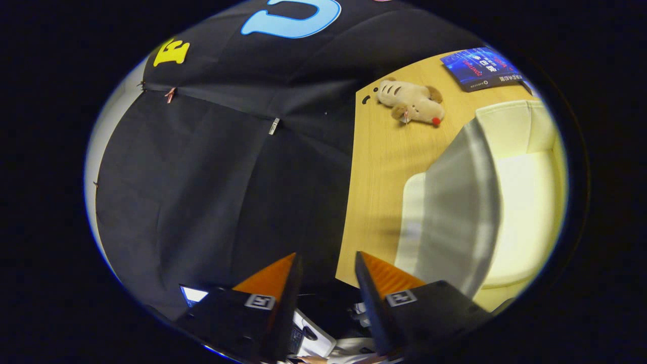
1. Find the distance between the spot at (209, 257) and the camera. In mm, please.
Somewhere near 501 mm.
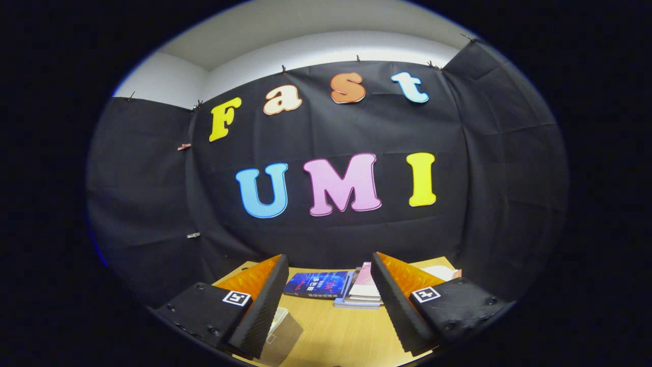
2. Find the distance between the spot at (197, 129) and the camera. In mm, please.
Somewhere near 968 mm.
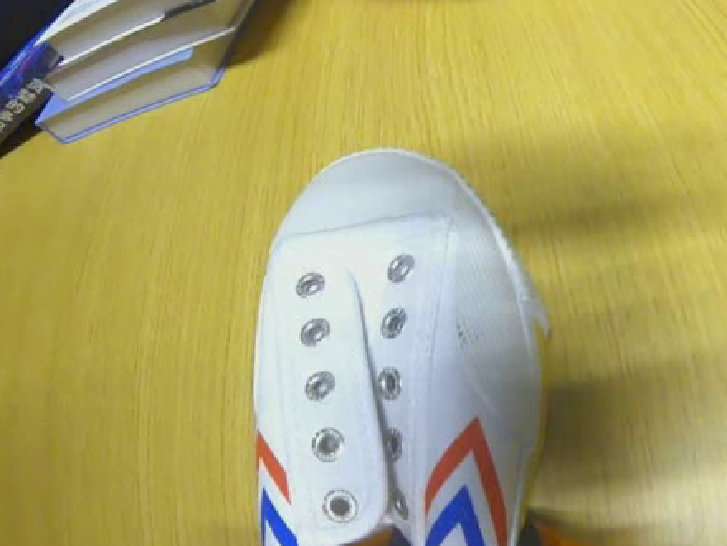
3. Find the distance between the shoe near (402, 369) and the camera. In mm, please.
Somewhere near 140 mm.
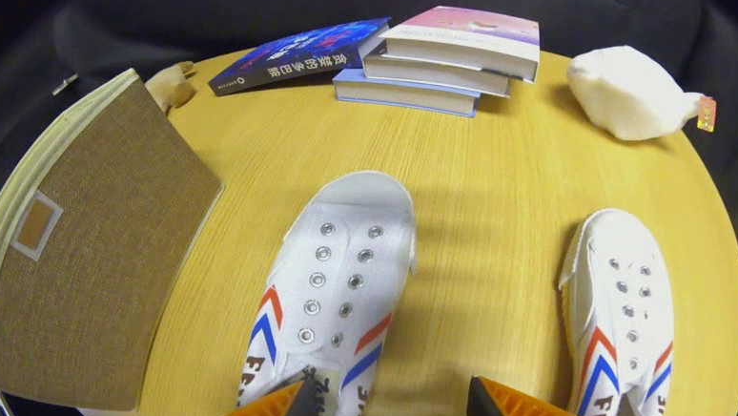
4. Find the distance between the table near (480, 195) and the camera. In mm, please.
Somewhere near 253 mm.
